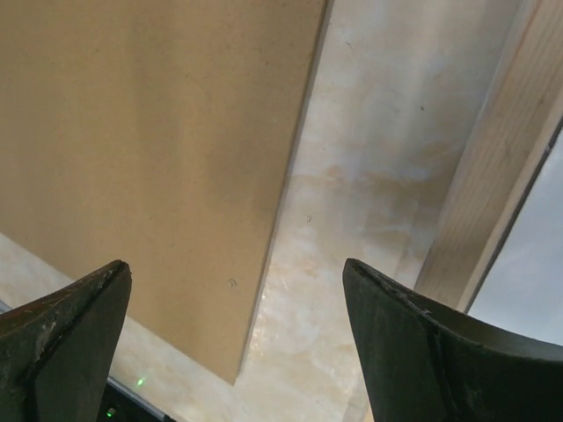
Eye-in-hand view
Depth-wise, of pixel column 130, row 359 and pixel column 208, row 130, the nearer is pixel column 208, row 130.
